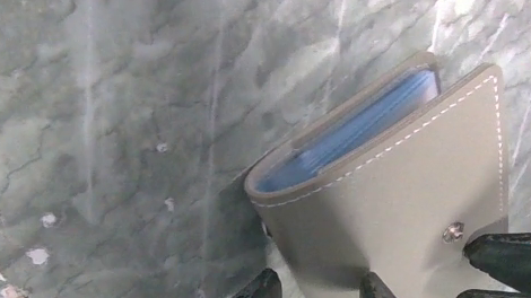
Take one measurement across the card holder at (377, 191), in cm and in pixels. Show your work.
Real size ~ 7.6 cm
Opposite edges: (290, 269), (505, 150)
Size in the image = sqrt((505 - 290)**2 + (269 - 150)**2) = 246 px
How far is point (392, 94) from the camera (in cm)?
15.5
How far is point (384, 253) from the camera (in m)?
0.148
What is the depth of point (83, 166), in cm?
10.5
